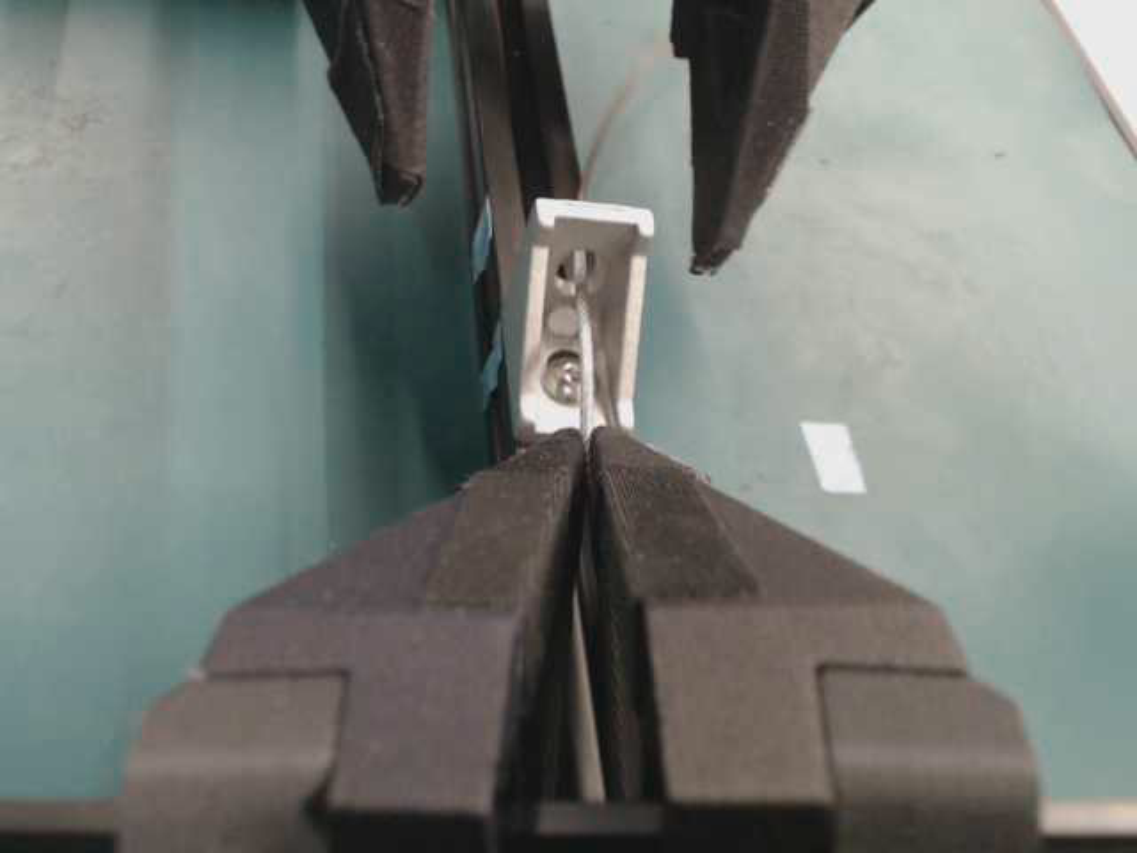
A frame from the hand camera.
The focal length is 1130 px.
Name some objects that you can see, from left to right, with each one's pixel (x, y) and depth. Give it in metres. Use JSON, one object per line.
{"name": "black metal rail", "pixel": [519, 150], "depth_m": 0.228}
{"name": "white metal bracket", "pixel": [571, 246], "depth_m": 0.179}

